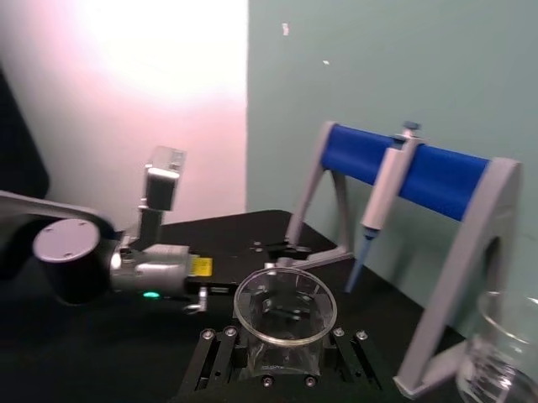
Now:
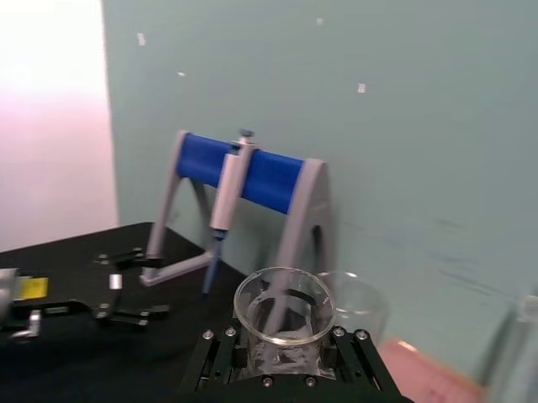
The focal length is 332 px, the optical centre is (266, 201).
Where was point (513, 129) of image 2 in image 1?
out of view
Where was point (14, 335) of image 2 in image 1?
[187, 307]
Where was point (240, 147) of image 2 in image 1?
[405, 141]
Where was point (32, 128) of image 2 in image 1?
[183, 118]
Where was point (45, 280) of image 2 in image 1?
[211, 260]
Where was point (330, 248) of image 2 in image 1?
[505, 264]
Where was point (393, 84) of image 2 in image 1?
out of view
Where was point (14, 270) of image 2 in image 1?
[188, 248]
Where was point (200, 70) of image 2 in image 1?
[348, 58]
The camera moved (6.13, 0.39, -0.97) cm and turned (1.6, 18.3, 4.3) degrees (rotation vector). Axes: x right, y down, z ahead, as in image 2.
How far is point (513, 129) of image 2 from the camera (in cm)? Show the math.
Match in image 1: out of view, so can't triangulate
Estimated depth ≈ 31.8 cm
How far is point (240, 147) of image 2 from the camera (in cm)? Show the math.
Match in image 1: (405, 141)
Lens distortion: small
With the camera's turn undone = (405, 141) rotated by (-1.6, -18.3, -4.3) degrees = (287, 149)
Shift in x = 287 - 240 = 47 px
Pixels from centre = 287 - 266 = 21 px
Depth = (focal length × move right - pixels from centre × move ahead) / shift = (332 × 6.13 - 21 × (-0.97)) / 47 = (2035.16 - (-20.37)) / 47 = 2055.53 / 47 = 43.7 cm
